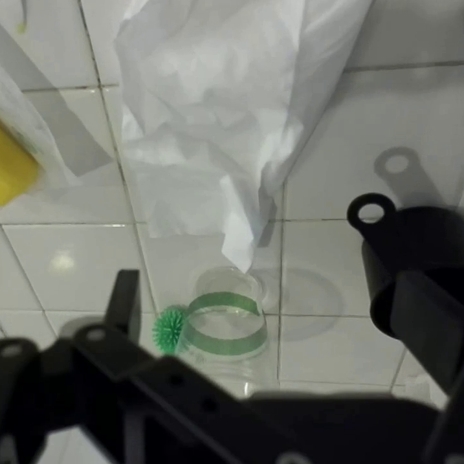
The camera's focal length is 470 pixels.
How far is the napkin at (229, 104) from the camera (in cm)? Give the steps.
Actual size ≈ 12.2 cm
Opposite edges: (118, 62), (308, 135)
Size in the image = √((308 − 118)² + (135 − 62)²) = 204 px
Distance = focal length × actual size ÷ size in the image = 470 × 12.2 ÷ 204 = 28.1 cm
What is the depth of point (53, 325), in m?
0.47
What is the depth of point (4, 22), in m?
0.27
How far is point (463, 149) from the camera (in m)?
0.29
